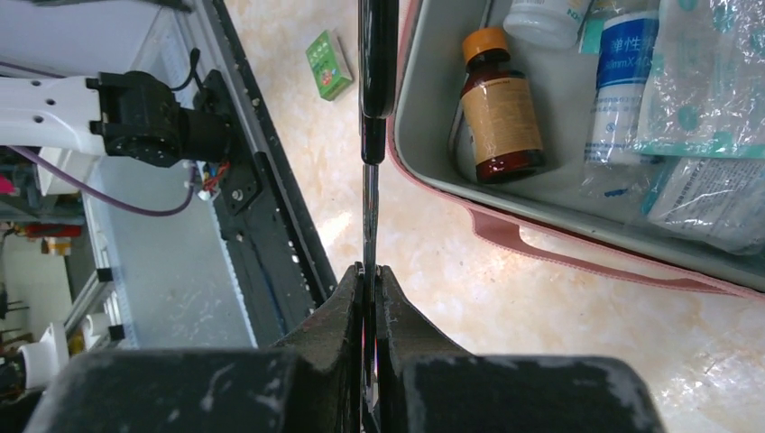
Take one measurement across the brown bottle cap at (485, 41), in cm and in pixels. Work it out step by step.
True span ≈ 2.7 cm
Endpoints: (463, 49), (503, 36)
Span in the image = √((503 - 463)² + (49 - 36)²) = 42 px
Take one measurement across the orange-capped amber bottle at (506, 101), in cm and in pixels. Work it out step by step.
True span ≈ 4.3 cm
Endpoints: (463, 111), (530, 97)
Span in the image = √((530 - 463)² + (111 - 97)²) = 68 px
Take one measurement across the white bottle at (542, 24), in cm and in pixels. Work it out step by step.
True span ≈ 4.6 cm
Endpoints: (503, 24), (581, 24)
Span in the image = 581 - 503 = 78 px
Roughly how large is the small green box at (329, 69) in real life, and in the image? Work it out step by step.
True span ≈ 6.2 cm
Endpoints: (317, 37), (339, 94)
Span in the image = √((339 - 317)² + (94 - 37)²) = 61 px
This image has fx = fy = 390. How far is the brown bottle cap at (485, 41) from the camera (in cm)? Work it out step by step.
Distance from the camera = focal length · true span / span in the image = 390 · 2.7 / 42 = 25.1 cm
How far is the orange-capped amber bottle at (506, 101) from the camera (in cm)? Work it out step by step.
Distance from the camera = focal length · true span / span in the image = 390 · 4.3 / 68 = 24.7 cm
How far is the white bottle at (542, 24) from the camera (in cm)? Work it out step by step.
Distance from the camera = focal length · true span / span in the image = 390 · 4.6 / 78 = 23.0 cm
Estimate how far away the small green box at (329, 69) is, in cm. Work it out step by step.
Distance from the camera = focal length · true span / span in the image = 390 · 6.2 / 61 = 39.6 cm
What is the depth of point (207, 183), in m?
0.525
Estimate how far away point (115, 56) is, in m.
0.668
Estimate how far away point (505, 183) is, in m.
0.281
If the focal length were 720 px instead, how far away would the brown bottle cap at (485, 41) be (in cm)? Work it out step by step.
Distance from the camera = focal length · true span / span in the image = 720 · 2.7 / 42 = 46.3 cm
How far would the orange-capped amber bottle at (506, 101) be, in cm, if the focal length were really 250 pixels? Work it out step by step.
Distance from the camera = focal length · true span / span in the image = 250 · 4.3 / 68 = 15.8 cm
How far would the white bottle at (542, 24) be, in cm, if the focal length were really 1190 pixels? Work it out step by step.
Distance from the camera = focal length · true span / span in the image = 1190 · 4.6 / 78 = 70.2 cm
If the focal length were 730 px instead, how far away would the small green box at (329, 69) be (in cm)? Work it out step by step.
Distance from the camera = focal length · true span / span in the image = 730 · 6.2 / 61 = 74.2 cm
